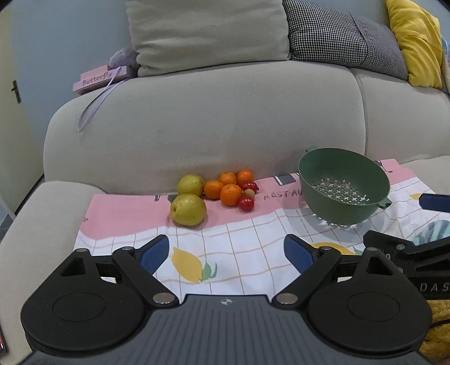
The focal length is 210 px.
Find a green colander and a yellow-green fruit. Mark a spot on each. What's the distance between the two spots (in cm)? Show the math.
Green colander: pixel (344, 186), depth ≈ 44.5 cm
Yellow-green fruit: pixel (188, 208), depth ≈ 38.2 cm
Difference in the image plane ≈ 35.4 cm
Depth difference = 44.5 − 38.2 = 6.3 cm
Total distance = √(difference in the image plane² + depth difference²) = √(35.4² + 6.3²) = 36.0 cm
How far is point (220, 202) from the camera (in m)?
0.471
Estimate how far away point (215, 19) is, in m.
0.388
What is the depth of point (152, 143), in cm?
47.8
